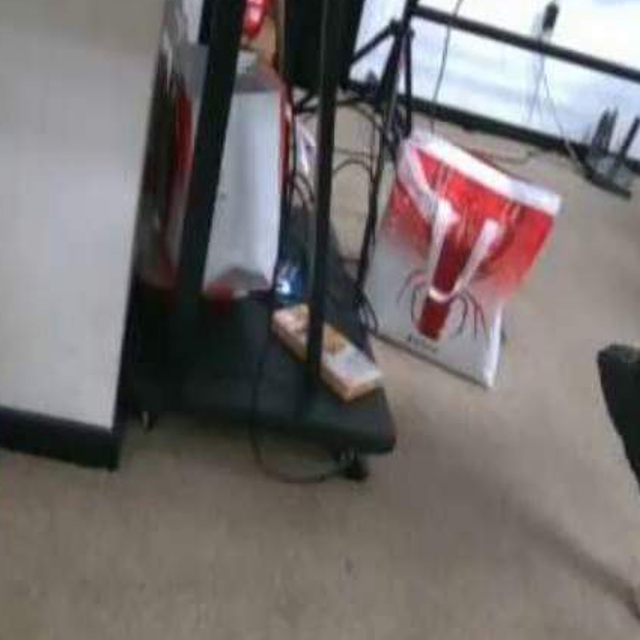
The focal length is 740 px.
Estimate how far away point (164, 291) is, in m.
1.185
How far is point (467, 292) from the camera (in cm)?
132.4
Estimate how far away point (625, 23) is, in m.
2.768
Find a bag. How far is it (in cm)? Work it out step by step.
Pixel: (464, 231)
Endpoints: (378, 230), (518, 282)
Apparent span = sqrt((518 - 378)^2 + (282 - 230)^2) = 149 px
Physical span: about 25.6 cm
Depth = focal length * physical span / apparent span = 740 * 25.6 / 149 = 127.1 cm
